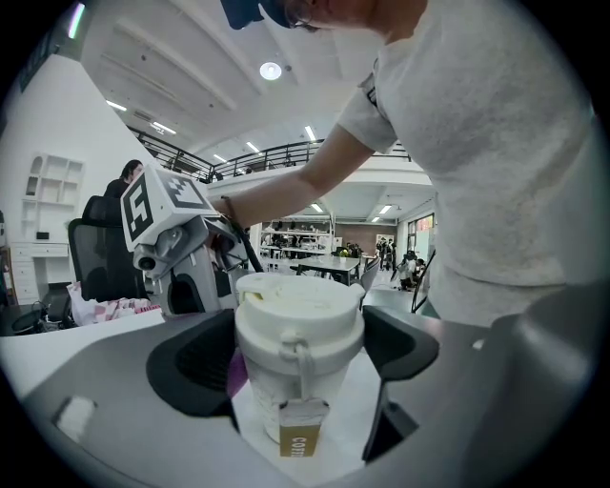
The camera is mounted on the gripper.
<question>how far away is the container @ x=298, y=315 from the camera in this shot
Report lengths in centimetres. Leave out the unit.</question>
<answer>8.2</answer>
